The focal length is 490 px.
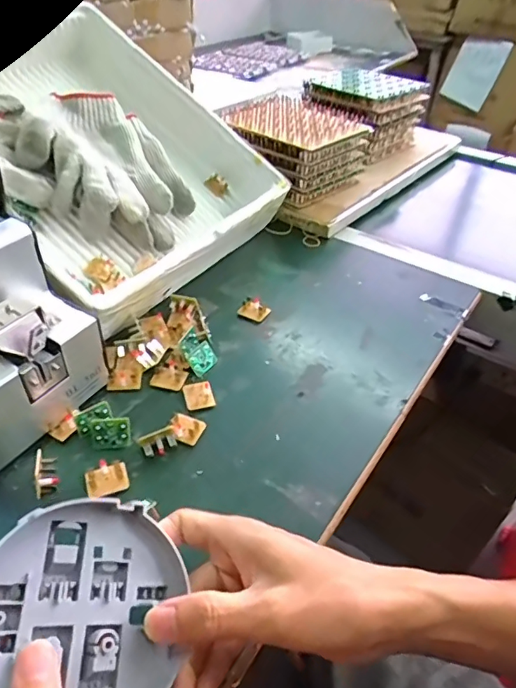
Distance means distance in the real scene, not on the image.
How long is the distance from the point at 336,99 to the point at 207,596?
30.59 inches

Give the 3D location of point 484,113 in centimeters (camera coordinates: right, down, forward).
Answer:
(102.6, -104.3, 224.0)

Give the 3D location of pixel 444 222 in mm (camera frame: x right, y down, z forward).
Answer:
(423, -276, 1118)

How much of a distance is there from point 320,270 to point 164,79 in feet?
1.065

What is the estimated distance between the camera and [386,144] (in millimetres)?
813

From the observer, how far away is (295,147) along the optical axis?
2.046ft

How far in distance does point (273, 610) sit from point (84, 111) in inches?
22.73

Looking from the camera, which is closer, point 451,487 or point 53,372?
point 53,372

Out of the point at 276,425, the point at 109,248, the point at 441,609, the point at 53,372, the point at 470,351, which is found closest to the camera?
the point at 441,609

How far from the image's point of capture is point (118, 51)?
652 millimetres

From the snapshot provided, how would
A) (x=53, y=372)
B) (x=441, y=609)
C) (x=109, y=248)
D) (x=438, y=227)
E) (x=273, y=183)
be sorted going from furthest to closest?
1. (x=438, y=227)
2. (x=273, y=183)
3. (x=109, y=248)
4. (x=53, y=372)
5. (x=441, y=609)

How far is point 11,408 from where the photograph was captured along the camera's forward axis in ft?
1.266

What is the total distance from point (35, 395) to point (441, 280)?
0.462m

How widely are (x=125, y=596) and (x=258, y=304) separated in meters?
0.340

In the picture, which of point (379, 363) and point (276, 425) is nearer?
point (276, 425)

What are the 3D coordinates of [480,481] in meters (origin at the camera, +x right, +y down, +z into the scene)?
(0.389, 0.240, 0.864)

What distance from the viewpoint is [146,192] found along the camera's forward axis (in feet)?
1.874

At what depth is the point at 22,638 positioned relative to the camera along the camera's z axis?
222mm

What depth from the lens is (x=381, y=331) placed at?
529 mm

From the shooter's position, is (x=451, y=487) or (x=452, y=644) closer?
(x=452, y=644)

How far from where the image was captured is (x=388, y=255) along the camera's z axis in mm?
638

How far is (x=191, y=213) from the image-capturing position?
1.976 ft

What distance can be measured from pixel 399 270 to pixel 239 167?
0.245 metres
